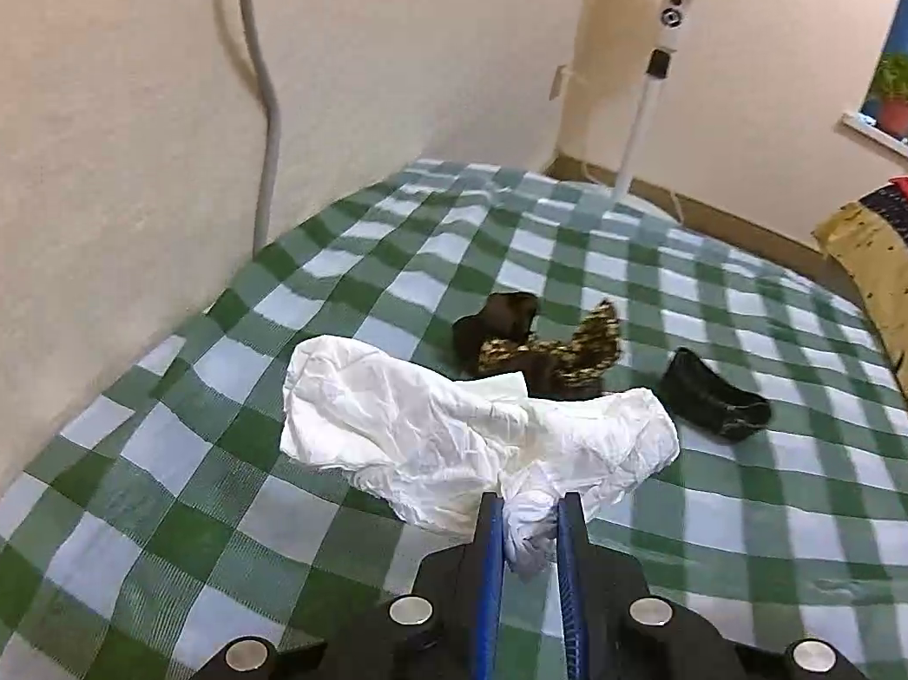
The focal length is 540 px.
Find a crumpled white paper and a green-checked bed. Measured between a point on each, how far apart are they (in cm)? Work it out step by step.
Crumpled white paper: pixel (444, 434), depth ~ 11.9 cm
Green-checked bed: pixel (184, 504), depth ~ 16.9 cm
Gap across the image ~ 11.8 cm
Depth gap = 16.9 - 11.9 = 5.0 cm
Total distance = sqrt(gap across the image**2 + depth gap**2) = sqrt(11.8**2 + 5.0**2) = 12.8 cm
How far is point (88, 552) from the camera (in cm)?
13.3
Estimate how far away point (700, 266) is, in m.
0.443
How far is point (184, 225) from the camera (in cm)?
23.1
